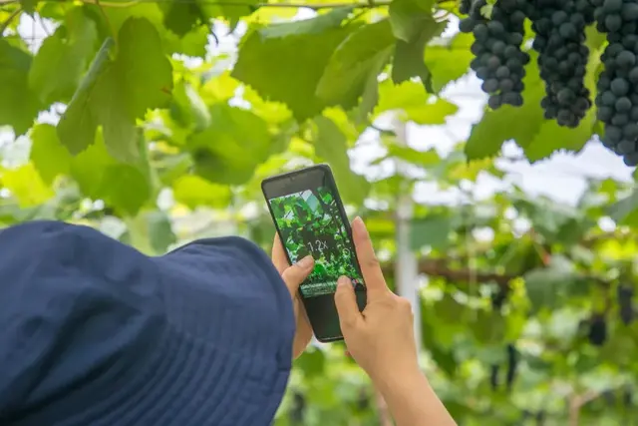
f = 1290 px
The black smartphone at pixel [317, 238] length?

142mm

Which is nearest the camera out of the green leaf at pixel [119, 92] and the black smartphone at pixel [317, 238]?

the black smartphone

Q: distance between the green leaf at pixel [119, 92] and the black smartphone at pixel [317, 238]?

326mm

